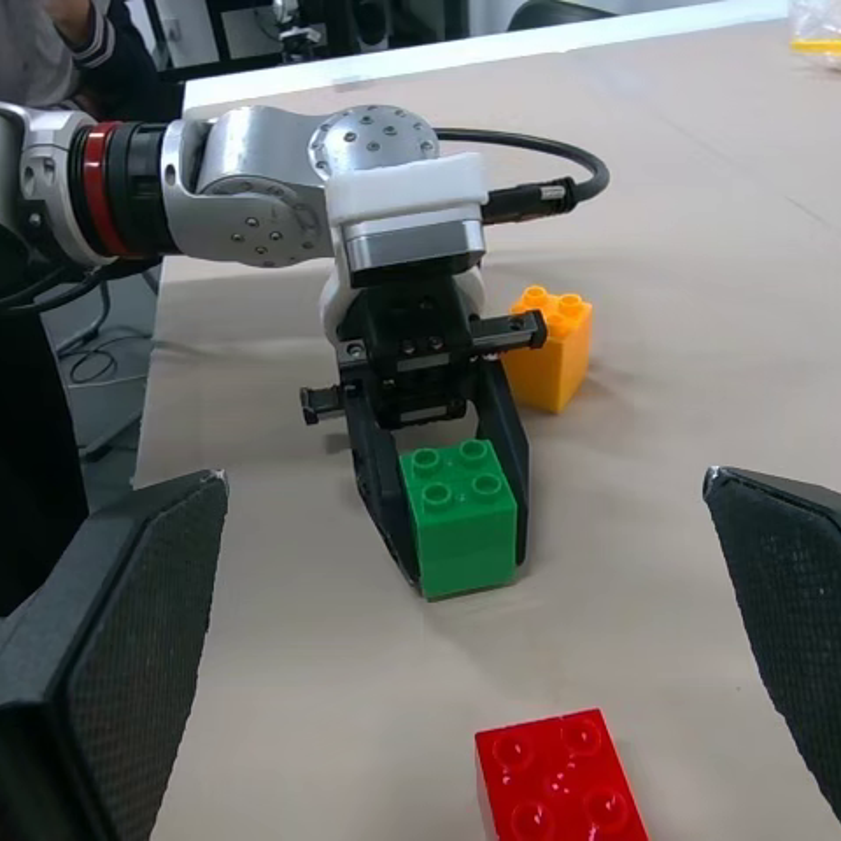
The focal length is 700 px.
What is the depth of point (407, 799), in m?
0.183
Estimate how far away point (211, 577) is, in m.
0.090
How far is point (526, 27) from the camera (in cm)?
117.6
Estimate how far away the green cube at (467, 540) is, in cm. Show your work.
Actual span ≈ 4.6 cm
Edge pixels: (452, 448), (476, 590)
Span in the image = √((476 - 452)² + (590 - 448)²) = 144 px
Distance = focal length · actual span / span in the image = 700 · 4.6 / 144 = 22.4 cm
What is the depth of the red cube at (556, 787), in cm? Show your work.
Actual span ≈ 3.1 cm
Edge pixels: (483, 802), (622, 774)
Span in the image = √((622 - 483)² + (802 - 774)²) = 142 px
Distance = focal length · actual span / span in the image = 700 · 3.1 / 142 = 15.3 cm
